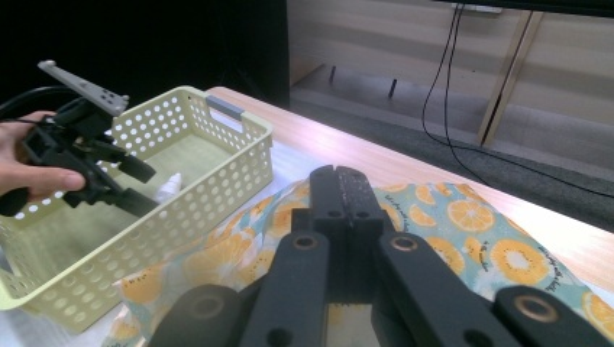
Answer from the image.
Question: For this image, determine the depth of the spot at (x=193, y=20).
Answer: 132 cm.

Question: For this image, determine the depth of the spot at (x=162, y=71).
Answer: 129 cm.

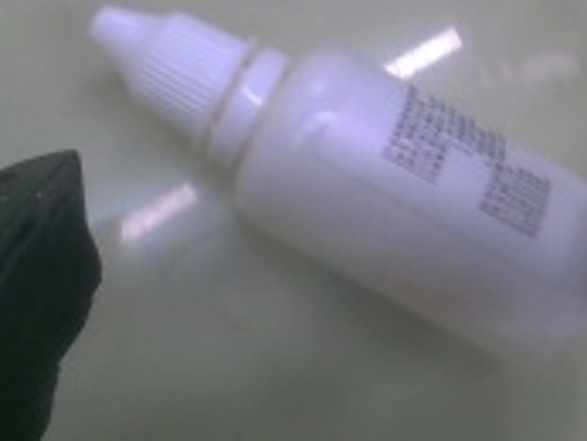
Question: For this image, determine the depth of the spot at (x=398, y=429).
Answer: 13 cm.

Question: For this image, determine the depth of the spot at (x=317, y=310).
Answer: 13 cm.

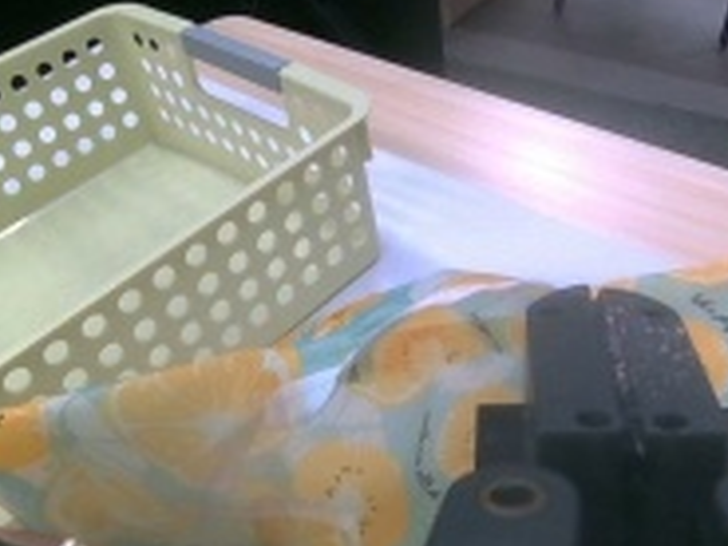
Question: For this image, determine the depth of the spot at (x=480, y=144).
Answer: 51 cm.

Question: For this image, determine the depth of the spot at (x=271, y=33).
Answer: 68 cm.

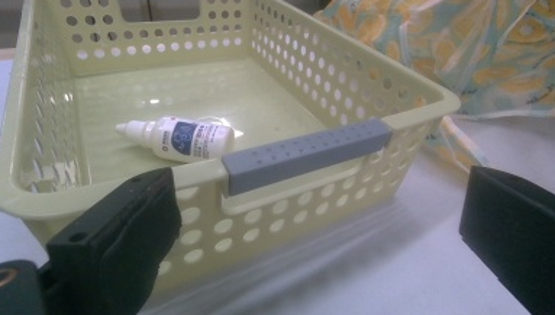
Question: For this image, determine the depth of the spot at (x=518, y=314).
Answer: 17 cm.

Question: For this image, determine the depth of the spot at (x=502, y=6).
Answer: 26 cm.

